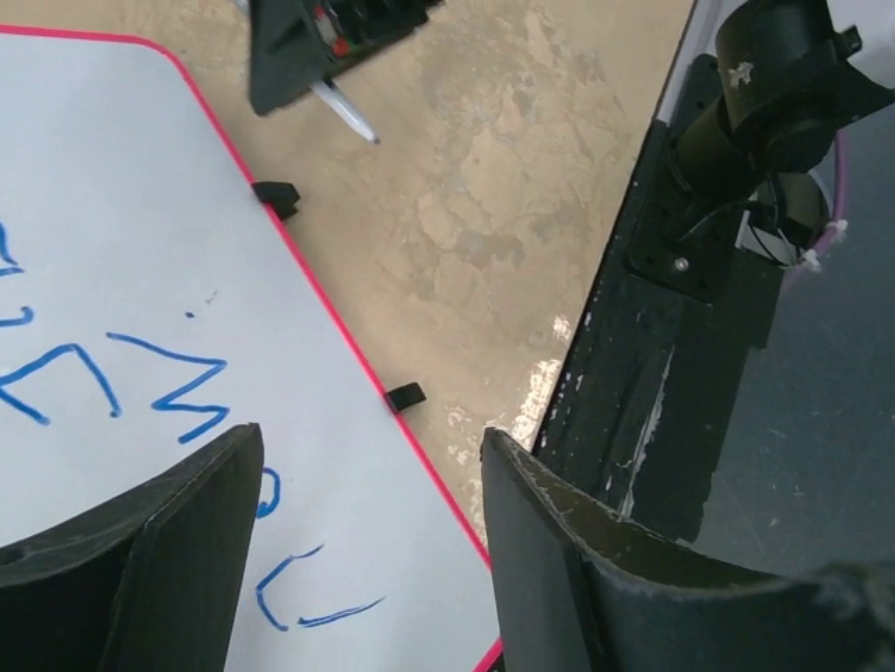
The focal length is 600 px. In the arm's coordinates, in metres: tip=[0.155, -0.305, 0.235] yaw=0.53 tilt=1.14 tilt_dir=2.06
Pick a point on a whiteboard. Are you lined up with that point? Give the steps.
Whiteboard: at (63, 308)
Where the gripper would land if it went straight down: (352, 484)
Error right in the image ≈ -0.129 m
Error up in the image ≈ 0.070 m
Image right, in the arm's axes = (cos(yaw), sin(yaw)) = (cos(0.53), sin(0.53)) = (0.863, 0.506)
Image up, in the arm's axes = (-sin(yaw), cos(yaw)) = (-0.506, 0.863)
Move = error right · image right + error up · image up = -0.129 · (0.863, 0.506) + 0.070 · (-0.506, 0.863) = (-0.147, -0.005) m
Goal = tip + move = (0.155, -0.305) + (-0.147, -0.005) = (0.008, -0.310) m
Length of the move = √((-0.147)² + (-0.005)²) = 0.147 m
Lined up (within 0.02 m)? 0.147 ≥ 0.02, so no
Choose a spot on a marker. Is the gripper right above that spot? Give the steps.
Marker: at (323, 87)
Where the gripper would land if it went straight down: (352, 484)
Error right in the image ≈ -0.019 m
Error up in the image ≈ 0.177 m
Image right, in the arm's axes = (cos(yaw), sin(yaw)) = (cos(0.53), sin(0.53)) = (0.863, 0.506)
Image up, in the arm's axes = (-sin(yaw), cos(yaw)) = (-0.506, 0.863)
Move = error right · image right + error up · image up = -0.019 · (0.863, 0.506) + 0.177 · (-0.506, 0.863) = (-0.106, 0.143) m
Goal = tip + move = (0.155, -0.305) + (-0.106, 0.143) = (0.049, -0.162) m
Length of the move = √((-0.106)² + 0.143²) = 0.178 m
Lined up (within 0.02 m)? 0.178 ≥ 0.02, so no
